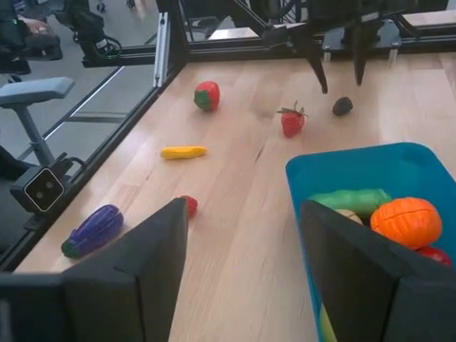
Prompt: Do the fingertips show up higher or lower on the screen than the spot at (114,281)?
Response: The fingertips are higher in the shot.

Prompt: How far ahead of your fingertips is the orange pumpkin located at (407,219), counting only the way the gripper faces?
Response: About 12.8cm, forward only.

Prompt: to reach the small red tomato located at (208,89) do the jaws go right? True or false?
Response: False.

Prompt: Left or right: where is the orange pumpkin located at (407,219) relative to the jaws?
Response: Right, judging by the image.

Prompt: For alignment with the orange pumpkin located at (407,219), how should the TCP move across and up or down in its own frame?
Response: Shift 14.8cm to the right and 7.2cm down.

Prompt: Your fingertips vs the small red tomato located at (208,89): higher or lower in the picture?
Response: In the picture, the fingertips appear lower than the small red tomato located at (208,89).

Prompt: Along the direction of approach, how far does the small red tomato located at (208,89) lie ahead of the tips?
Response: That'd be 42.5cm.

